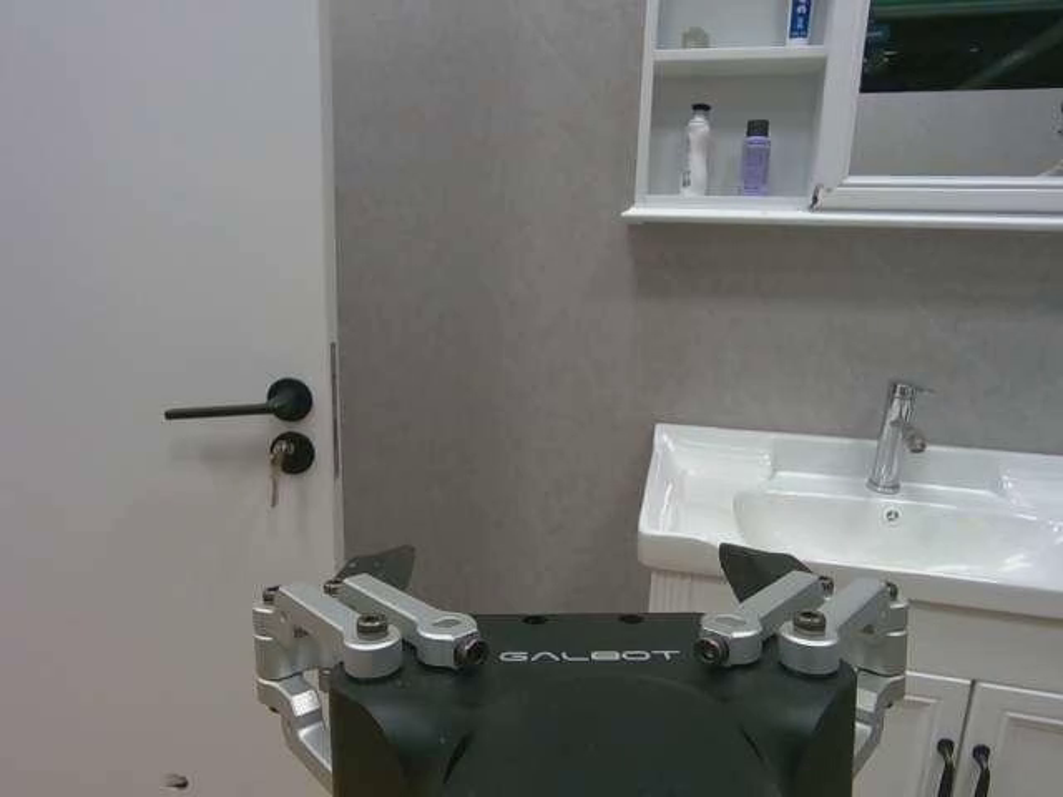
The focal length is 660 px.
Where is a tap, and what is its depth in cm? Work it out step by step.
Position in the image: (897, 435)
Endpoints: (890, 493), (915, 388)
Apparent size = sqrt((915 - 890)**2 + (493 - 388)**2) = 108 px
Actual size ~ 18.5 cm
Distance = focal length * actual size / apparent size = 660 * 18.5 / 108 = 113.1 cm
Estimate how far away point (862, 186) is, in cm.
99.9
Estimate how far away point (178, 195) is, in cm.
73.4
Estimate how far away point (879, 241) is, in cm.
111.3
